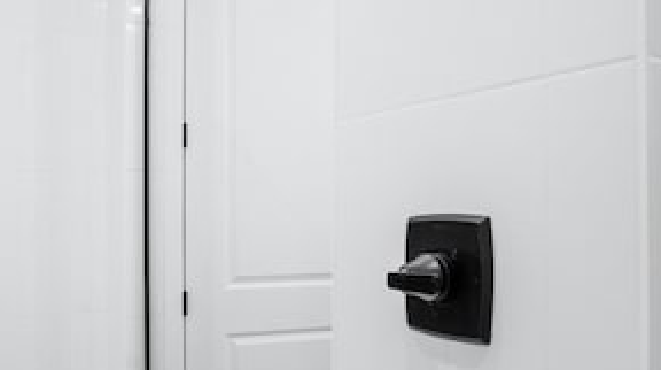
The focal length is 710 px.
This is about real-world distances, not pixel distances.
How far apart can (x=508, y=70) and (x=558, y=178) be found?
126 millimetres

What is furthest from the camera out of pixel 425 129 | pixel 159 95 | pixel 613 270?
pixel 159 95

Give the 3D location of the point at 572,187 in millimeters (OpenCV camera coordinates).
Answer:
(214, 3, 635)

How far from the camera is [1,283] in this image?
2.07 meters

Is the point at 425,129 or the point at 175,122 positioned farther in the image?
the point at 175,122

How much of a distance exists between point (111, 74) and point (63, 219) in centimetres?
48

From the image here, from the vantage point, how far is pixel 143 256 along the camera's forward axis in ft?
6.96

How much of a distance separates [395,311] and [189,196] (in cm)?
111

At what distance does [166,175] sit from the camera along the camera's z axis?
2.00m

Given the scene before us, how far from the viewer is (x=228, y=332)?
1.70m

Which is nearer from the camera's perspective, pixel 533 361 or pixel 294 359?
pixel 533 361

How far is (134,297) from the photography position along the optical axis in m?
2.09

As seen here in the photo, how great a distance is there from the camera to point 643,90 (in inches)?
22.8

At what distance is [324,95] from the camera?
1.30 meters

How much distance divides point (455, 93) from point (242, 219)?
953 millimetres

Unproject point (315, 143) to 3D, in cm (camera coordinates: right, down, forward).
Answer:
(-3, -8, 132)

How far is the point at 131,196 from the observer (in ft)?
6.97

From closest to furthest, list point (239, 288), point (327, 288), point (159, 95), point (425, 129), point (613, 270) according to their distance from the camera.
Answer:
point (613, 270)
point (425, 129)
point (327, 288)
point (239, 288)
point (159, 95)

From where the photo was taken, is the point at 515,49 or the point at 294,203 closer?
the point at 515,49

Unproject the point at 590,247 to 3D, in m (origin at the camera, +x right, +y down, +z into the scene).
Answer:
(0.22, 0.05, 0.62)

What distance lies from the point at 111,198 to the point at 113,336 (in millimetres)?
429

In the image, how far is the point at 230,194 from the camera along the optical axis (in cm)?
168

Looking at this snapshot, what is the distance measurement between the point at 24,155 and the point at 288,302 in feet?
3.63
